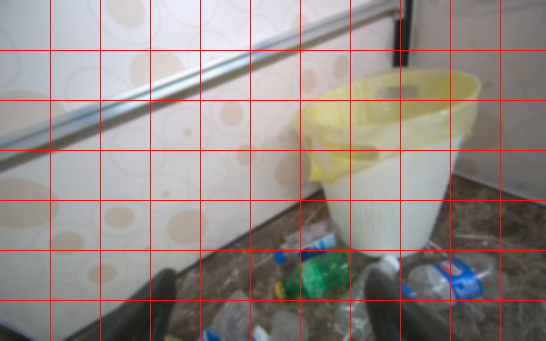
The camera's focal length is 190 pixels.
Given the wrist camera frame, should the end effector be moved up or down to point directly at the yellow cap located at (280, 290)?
down
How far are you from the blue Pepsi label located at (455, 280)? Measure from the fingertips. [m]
0.373
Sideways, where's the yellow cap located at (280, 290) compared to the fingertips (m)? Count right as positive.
0.023
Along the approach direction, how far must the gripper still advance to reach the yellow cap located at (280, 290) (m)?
0.185
